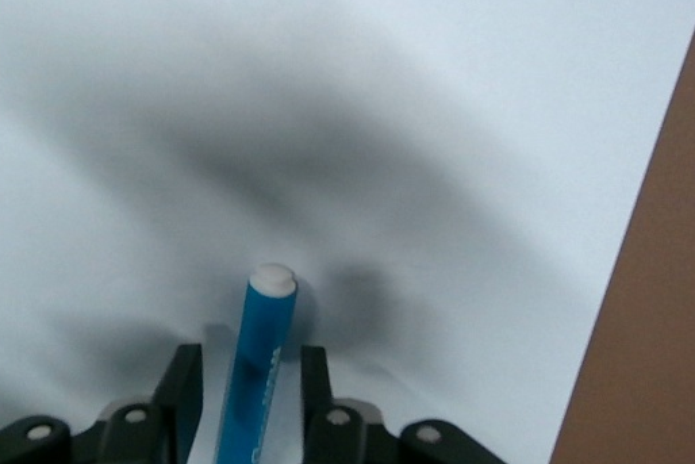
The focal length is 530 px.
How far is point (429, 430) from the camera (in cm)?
10.9
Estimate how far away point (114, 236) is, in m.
0.177
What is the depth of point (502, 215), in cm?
17.1
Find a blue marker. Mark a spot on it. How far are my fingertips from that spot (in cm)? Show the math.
Where the fingertips would meet: pixel (254, 379), depth ≈ 16.4 cm
Blue marker: pixel (253, 383), depth ≈ 17.4 cm
Ahead = object depth - fingertip depth = 17.4 - 16.4 = 1.0 cm
Right of the fingertips ≈ -0.1 cm
Down from the fingertips ≈ 0.5 cm
Distance = √(ahead² + right² + down²) = √(1.0² + (-0.1)² + 0.5²) = 1.1 cm
